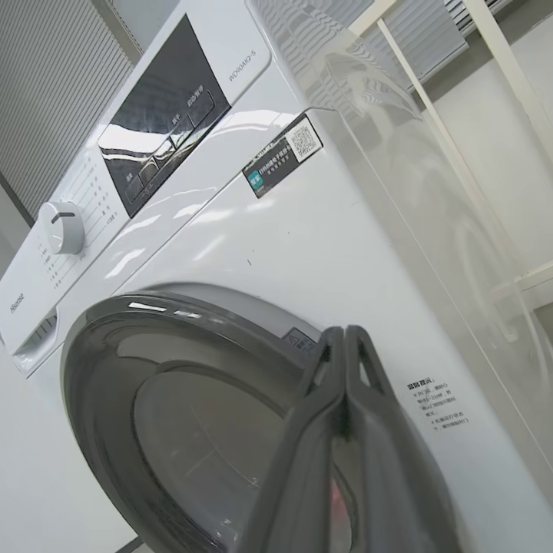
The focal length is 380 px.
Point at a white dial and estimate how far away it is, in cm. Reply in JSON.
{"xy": [61, 229], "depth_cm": 38.9}
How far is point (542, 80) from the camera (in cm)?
98.9
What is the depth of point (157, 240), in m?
0.34
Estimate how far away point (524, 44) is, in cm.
97.5
